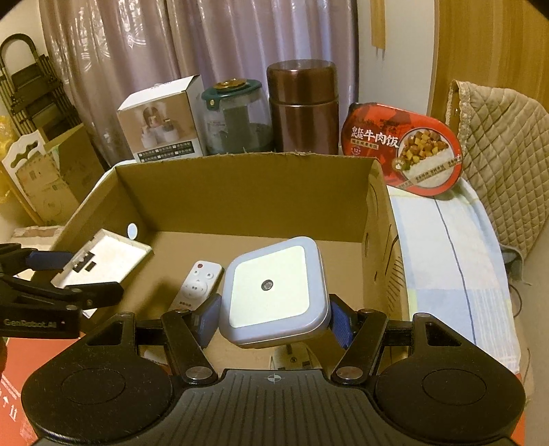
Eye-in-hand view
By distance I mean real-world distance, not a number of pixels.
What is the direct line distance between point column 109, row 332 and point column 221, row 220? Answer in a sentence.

I get 271 millimeters.

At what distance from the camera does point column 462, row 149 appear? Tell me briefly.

Close to 363 millimeters.

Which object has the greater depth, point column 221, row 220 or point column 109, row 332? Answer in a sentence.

Point column 221, row 220 sits farther back.

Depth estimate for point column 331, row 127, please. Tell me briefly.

Around 365 millimeters.

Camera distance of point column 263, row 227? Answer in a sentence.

It's roughly 333 millimeters from the lens.

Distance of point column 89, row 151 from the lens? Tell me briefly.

Around 909 millimeters.

